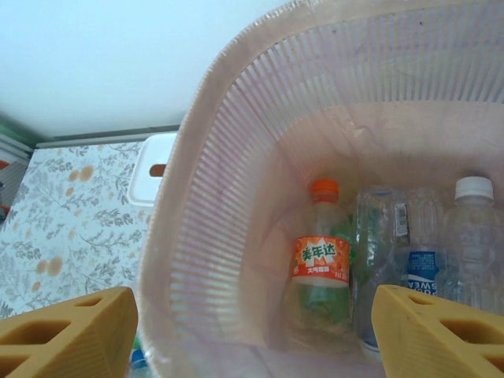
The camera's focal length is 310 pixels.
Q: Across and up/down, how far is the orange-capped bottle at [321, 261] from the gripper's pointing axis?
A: 6.7 cm right; 12.6 cm down.
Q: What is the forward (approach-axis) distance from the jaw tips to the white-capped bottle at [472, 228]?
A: About 16.1 cm.
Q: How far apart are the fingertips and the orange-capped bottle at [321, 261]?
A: About 22.4 cm.
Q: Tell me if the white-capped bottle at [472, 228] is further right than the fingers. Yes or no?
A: Yes.
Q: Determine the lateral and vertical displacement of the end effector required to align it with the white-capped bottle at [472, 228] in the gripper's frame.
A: 19.5 cm right; 8.2 cm down.
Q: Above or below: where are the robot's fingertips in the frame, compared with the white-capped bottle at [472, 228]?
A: Below.
